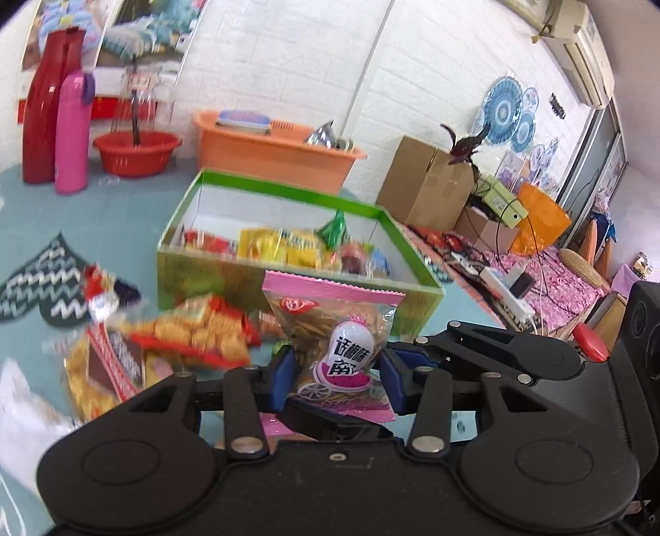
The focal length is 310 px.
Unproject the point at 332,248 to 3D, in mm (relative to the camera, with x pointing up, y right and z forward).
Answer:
(35, -6, 320)

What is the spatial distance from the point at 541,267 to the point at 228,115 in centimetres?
133.8

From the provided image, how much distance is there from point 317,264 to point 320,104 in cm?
57.6

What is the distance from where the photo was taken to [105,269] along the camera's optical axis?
253mm

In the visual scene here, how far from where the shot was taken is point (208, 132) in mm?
408

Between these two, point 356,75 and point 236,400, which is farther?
point 356,75

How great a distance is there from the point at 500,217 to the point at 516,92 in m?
0.603

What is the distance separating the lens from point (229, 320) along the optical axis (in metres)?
0.196

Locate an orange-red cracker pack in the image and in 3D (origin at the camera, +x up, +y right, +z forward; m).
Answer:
(194, 334), at (-0.033, -0.092, 0.181)

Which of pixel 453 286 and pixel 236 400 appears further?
pixel 453 286

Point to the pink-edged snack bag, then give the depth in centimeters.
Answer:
(340, 334), 13.1 centimeters

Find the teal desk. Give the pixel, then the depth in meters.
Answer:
[103,223], 0.310 meters

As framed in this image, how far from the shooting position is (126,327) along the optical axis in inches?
7.20

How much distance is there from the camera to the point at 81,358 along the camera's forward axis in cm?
15.0

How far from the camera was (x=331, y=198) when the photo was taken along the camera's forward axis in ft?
1.412

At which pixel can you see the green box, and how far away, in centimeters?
[231, 285], 24.2 centimeters

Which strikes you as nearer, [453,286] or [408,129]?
[453,286]

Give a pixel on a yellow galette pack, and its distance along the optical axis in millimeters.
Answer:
[103, 371], 152 millimeters

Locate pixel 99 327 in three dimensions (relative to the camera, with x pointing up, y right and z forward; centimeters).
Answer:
(-3.3, -17.2, 17.1)

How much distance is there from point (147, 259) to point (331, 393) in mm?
271

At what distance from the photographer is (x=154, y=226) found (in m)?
0.342

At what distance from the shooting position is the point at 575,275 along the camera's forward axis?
4.555ft
